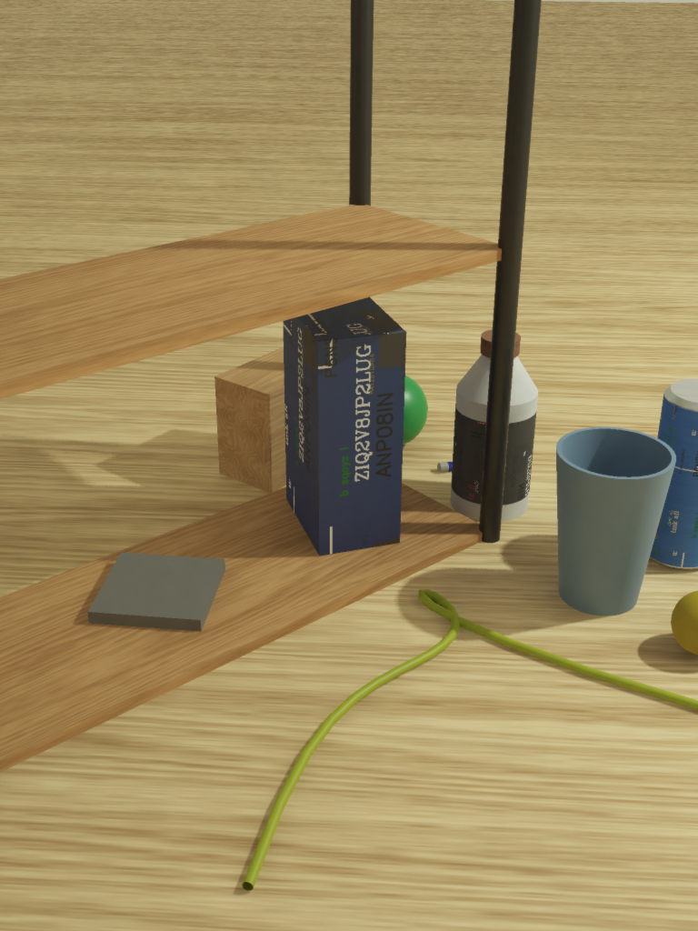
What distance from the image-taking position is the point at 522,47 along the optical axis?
0.72 meters

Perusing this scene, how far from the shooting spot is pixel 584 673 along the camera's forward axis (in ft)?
2.41

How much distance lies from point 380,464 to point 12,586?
0.28 m

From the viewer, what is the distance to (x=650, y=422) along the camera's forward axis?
1.08 m

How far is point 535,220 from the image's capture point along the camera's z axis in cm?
171.8

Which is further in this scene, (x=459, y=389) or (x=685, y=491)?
(x=459, y=389)

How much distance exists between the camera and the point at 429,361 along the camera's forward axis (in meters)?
1.21

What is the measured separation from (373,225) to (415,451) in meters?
0.25

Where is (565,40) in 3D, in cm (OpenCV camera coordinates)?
(68.7, -134.6, 364.5)

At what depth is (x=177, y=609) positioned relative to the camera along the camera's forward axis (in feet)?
2.52

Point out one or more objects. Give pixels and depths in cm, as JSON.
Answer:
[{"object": "cup", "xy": [608, 515], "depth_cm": 75.0}]

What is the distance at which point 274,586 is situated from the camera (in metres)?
0.81

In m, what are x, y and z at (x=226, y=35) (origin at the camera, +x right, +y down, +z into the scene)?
(-0.394, -1.388, 3.711)

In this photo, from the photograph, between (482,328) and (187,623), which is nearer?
(187,623)

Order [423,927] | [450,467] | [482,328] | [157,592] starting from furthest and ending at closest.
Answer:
[482,328], [450,467], [157,592], [423,927]

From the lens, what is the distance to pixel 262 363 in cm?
96.8

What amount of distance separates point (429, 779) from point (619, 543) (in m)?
0.21

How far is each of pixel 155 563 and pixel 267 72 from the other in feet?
8.03
